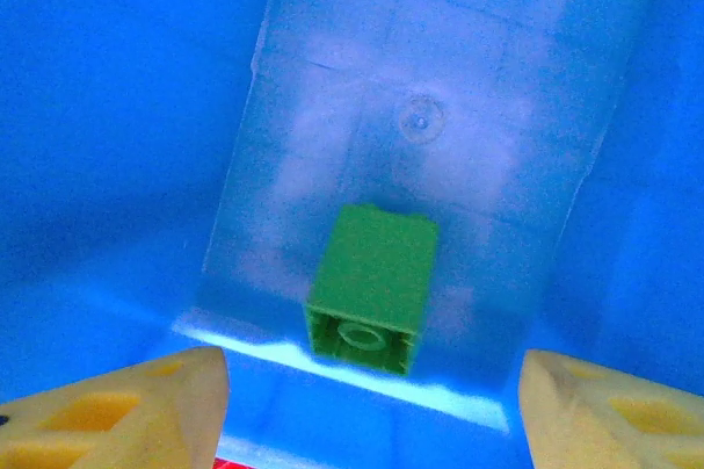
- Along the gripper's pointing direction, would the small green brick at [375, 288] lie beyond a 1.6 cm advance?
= yes
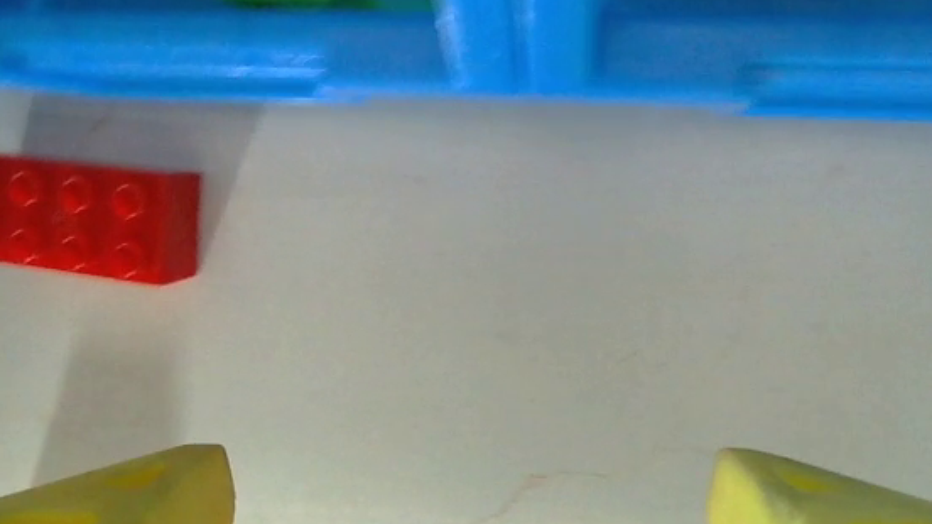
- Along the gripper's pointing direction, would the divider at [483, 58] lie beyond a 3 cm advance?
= yes
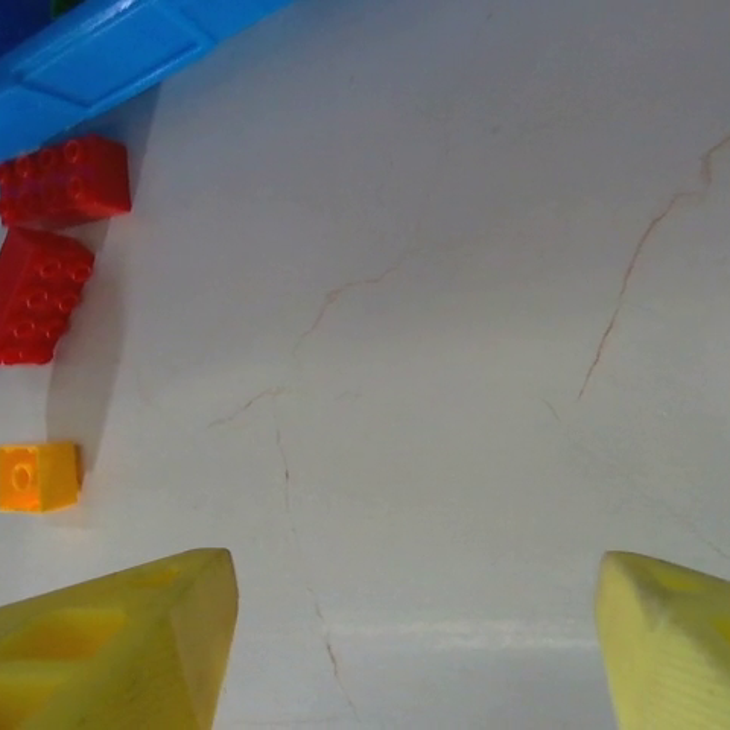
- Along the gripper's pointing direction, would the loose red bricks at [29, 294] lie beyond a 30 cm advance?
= no
